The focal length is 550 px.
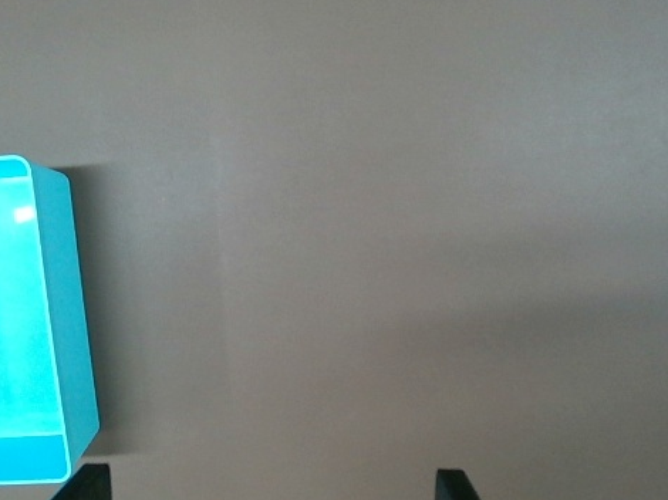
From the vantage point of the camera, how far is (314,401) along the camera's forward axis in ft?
2.04

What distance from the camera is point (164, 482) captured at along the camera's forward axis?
0.62 meters

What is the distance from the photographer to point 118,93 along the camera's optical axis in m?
0.59

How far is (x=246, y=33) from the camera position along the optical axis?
58.9cm

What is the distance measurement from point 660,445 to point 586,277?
0.724 ft

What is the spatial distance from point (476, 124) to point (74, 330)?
481mm

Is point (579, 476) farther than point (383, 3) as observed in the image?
Yes

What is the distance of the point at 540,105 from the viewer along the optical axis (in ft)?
1.98

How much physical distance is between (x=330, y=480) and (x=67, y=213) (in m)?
0.42

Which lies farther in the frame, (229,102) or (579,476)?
(579,476)

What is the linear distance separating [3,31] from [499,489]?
751 mm

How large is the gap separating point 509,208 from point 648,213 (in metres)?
0.15

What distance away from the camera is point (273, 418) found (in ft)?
2.04

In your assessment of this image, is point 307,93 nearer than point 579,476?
Yes

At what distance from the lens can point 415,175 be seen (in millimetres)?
606

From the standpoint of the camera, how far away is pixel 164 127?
595 mm

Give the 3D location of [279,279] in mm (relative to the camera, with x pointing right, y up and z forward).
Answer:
(-61, -33, 610)

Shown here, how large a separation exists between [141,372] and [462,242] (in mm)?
391

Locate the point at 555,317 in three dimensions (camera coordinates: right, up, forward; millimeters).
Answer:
(246, -76, 622)

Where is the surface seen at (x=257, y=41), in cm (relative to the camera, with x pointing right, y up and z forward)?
(-8.1, 21.7, 59.1)

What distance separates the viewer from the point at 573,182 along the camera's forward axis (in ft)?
2.00
